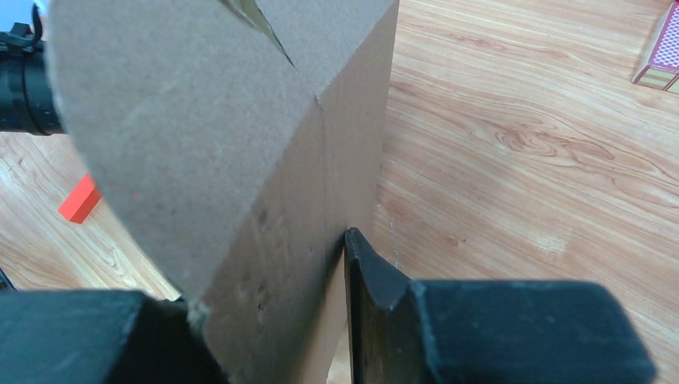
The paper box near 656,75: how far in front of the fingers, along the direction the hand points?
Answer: about 14.9 cm
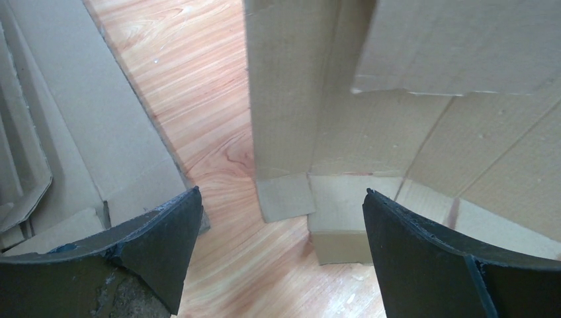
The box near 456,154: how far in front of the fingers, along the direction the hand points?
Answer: about 6.1 cm
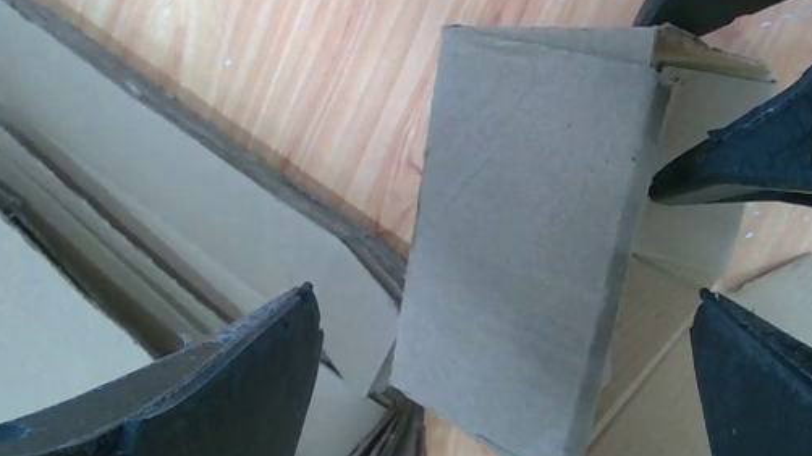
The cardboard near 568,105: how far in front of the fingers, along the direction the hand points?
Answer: about 2.9 cm
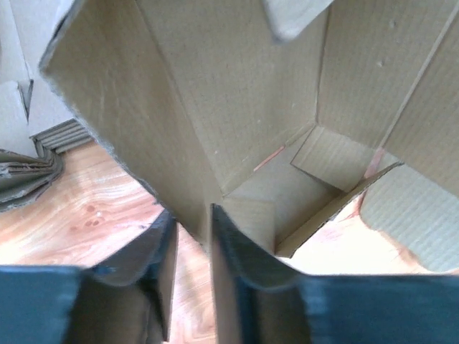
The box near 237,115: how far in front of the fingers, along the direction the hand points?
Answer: about 4.7 cm
